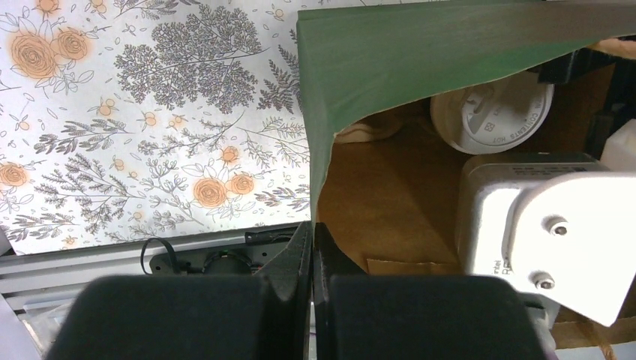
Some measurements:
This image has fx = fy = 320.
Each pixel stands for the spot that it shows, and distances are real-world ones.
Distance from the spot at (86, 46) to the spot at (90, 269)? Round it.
28 cm
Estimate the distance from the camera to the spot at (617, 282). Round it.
9 cm
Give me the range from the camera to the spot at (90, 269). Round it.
42 cm
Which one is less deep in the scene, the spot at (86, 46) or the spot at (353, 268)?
the spot at (353, 268)
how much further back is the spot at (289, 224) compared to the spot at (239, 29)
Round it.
10 cm
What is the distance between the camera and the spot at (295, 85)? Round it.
35 cm
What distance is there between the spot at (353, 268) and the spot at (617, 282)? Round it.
8 cm
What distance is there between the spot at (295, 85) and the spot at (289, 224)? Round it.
18 cm
